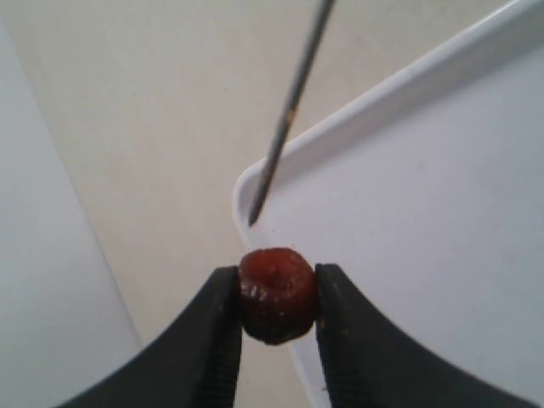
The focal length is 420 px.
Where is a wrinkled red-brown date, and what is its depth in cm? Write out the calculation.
Location: (278, 280)
Endpoints: (276, 248), (281, 343)
Span in pixels = √((281 − 276)² + (343 − 248)²) = 95 px
Physical span ≈ 2.4 cm
Distance = focal length × physical span ÷ span in pixels = 420 × 2.4 ÷ 95 = 10.6 cm
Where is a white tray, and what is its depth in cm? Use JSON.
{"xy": [414, 189], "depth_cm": 20.3}
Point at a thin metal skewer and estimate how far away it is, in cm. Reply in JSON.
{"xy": [290, 110], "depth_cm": 24.2}
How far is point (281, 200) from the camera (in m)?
0.26
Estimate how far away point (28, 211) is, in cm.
41.1
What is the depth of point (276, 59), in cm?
24.1
